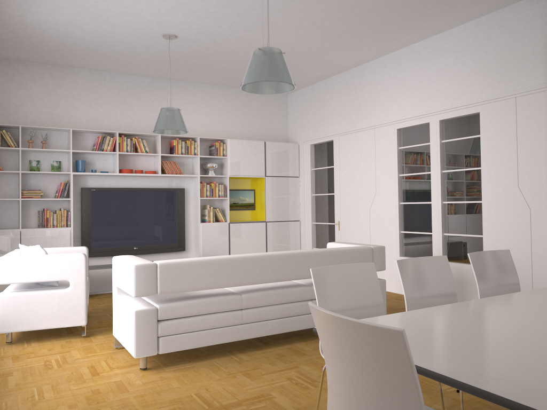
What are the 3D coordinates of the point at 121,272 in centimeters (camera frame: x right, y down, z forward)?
(-129, 66, 401)

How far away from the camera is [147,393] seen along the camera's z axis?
3.28 metres

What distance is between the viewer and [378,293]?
2.86m

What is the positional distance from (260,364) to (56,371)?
5.31ft

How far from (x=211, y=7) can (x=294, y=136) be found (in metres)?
4.19

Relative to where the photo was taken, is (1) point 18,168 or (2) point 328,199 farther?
(2) point 328,199

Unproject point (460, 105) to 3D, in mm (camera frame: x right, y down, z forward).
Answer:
(2310, -1107, 5842)

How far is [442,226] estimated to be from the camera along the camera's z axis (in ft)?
20.2

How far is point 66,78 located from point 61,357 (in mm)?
4777

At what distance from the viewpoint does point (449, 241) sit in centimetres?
609

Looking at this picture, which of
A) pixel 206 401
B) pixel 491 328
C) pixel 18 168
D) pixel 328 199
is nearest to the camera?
pixel 491 328

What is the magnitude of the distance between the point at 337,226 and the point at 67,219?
4.25 meters

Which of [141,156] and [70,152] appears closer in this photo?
[70,152]

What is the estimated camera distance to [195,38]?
6.22m

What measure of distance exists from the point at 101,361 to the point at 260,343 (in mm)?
1406

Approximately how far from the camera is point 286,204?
8.85 metres

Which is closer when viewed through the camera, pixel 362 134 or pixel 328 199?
pixel 362 134

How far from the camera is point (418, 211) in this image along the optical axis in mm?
6541

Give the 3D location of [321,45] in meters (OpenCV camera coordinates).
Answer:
(0.66, -2.07, 6.54)

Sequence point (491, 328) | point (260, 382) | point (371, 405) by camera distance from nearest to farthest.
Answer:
point (371, 405)
point (491, 328)
point (260, 382)

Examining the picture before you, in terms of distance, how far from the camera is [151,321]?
3718 mm

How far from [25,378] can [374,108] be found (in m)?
5.69

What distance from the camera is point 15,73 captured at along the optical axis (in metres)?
7.00
